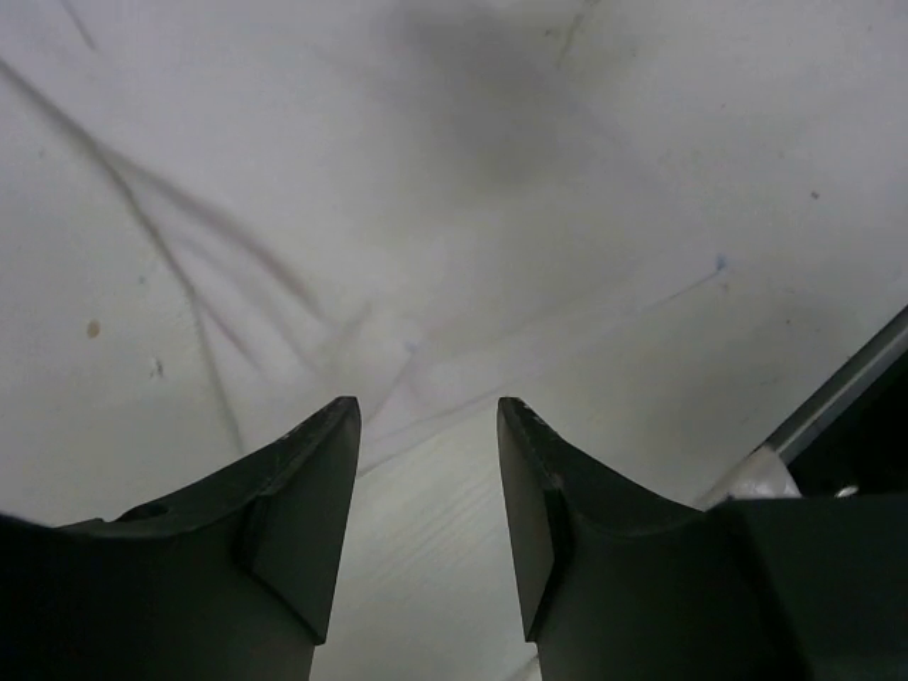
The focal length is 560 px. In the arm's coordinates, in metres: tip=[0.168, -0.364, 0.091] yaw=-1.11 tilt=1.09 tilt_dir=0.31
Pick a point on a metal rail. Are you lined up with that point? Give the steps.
Metal rail: at (837, 390)
Going straight down, the gripper lands at: (376, 425)
Offset right in the image ≈ 0.249 m
Offset up in the image ≈ 0.022 m
Image right, in the arm's axes = (cos(yaw), sin(yaw)) = (cos(-1.11), sin(-1.11)) = (0.445, -0.896)
Image up, in the arm's axes = (-sin(yaw), cos(yaw)) = (0.896, 0.445)
Move = offset right × image right + offset up × image up = 0.249 × (0.445, -0.896) + 0.022 × (0.896, 0.445) = (0.131, -0.213) m
New position = tip + move = (0.168, -0.364) + (0.131, -0.213) = (0.299, -0.577) m
Distance to move = √(0.131² + (-0.213)²) = 0.250 m
Lined up (within 0.02 m)? 0.250 ≥ 0.02, so no
